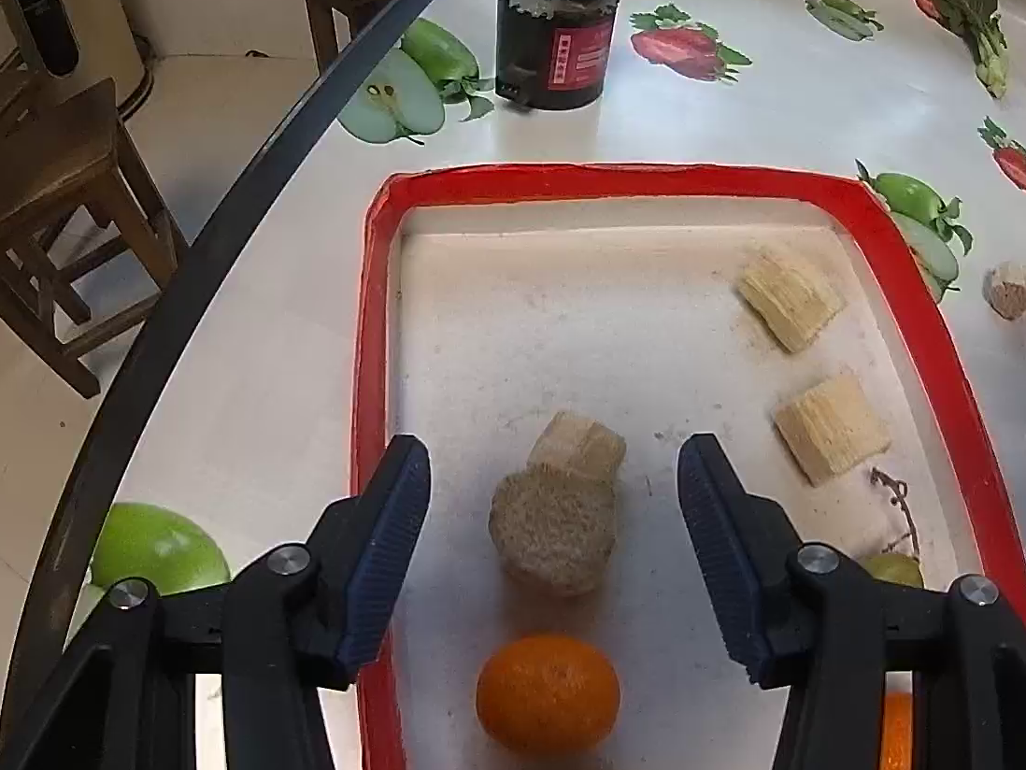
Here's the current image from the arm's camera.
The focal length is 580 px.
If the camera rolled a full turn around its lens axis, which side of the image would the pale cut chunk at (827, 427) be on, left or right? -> right
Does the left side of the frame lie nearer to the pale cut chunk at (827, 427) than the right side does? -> no
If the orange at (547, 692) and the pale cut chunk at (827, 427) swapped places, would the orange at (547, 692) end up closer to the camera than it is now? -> no
